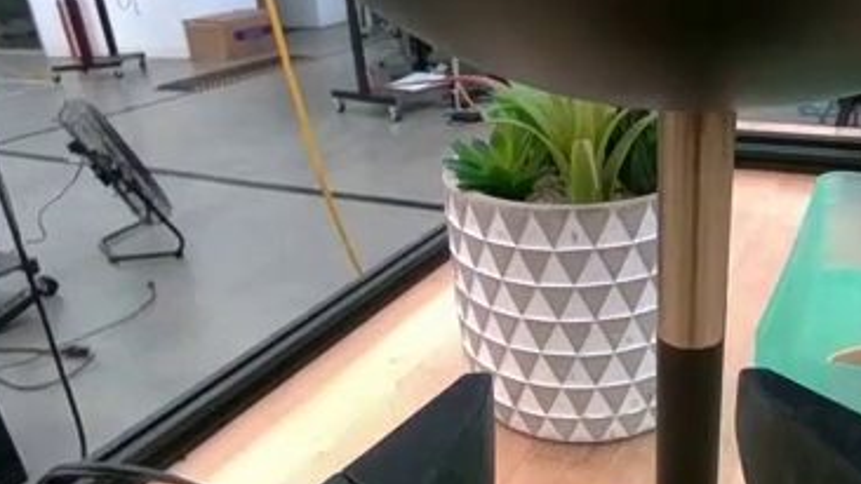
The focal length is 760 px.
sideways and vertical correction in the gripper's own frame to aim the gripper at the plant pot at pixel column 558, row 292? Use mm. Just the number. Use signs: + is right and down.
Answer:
[-3, 78]
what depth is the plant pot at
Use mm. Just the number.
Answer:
351
